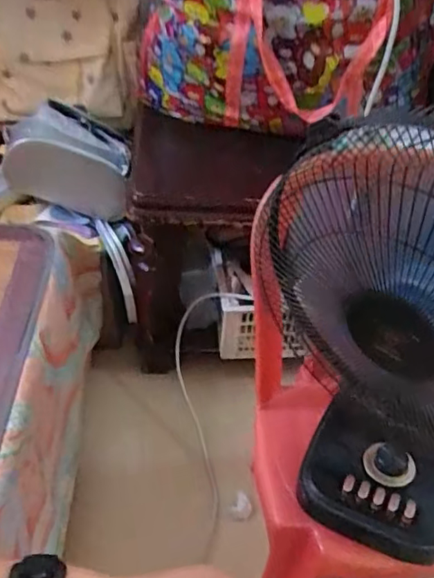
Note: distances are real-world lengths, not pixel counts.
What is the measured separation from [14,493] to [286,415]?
14.05 inches

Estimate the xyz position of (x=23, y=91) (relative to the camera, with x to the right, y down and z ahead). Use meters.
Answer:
(-0.367, -0.373, 1.112)

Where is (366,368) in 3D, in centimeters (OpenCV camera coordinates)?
(17.6, 9.5, 62.7)

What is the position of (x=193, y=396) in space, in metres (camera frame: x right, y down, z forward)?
(-0.049, 0.228, 1.134)

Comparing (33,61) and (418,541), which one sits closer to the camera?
(418,541)

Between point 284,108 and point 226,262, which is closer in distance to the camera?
point 284,108

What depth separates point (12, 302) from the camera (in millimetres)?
803

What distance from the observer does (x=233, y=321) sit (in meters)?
1.028

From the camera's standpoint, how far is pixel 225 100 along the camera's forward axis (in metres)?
0.959

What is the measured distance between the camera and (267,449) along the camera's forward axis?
718mm

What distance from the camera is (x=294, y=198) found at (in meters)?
0.517

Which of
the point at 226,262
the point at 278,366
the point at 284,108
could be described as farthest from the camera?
the point at 226,262

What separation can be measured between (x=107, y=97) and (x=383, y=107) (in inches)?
20.99

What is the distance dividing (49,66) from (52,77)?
0.074ft

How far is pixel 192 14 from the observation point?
878 millimetres

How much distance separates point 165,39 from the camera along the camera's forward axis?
91.9 cm

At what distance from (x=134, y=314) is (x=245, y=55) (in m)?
0.474

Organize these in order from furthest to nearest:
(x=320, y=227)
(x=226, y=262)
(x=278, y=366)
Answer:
(x=226, y=262) → (x=278, y=366) → (x=320, y=227)

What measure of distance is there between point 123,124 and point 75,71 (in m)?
0.134

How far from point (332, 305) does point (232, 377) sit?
1.760 feet

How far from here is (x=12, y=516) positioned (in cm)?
61.7

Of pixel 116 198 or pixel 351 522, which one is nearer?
pixel 351 522

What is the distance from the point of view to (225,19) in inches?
34.33
